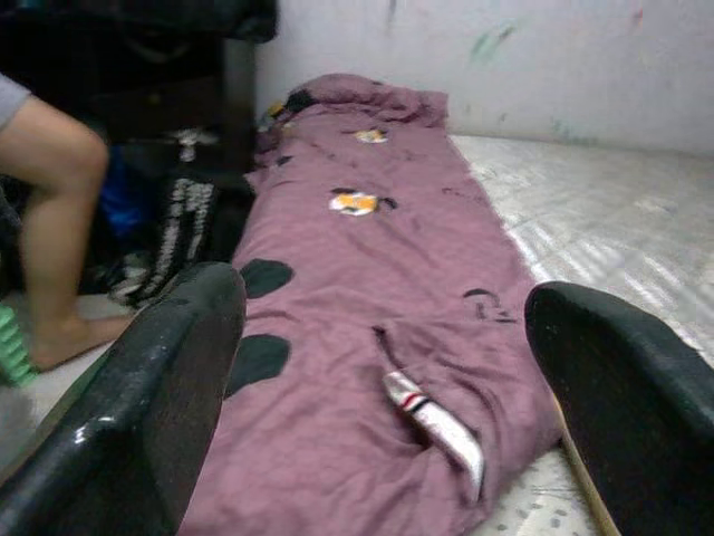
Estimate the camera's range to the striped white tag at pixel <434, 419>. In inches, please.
around 13.1 inches

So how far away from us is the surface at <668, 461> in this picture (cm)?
around 6.0 centimeters

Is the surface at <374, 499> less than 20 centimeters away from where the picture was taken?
no

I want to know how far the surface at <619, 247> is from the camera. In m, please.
around 0.803 meters

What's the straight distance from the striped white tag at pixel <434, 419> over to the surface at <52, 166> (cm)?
around 82.6 centimeters

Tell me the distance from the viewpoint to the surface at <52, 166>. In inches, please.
around 31.9 inches

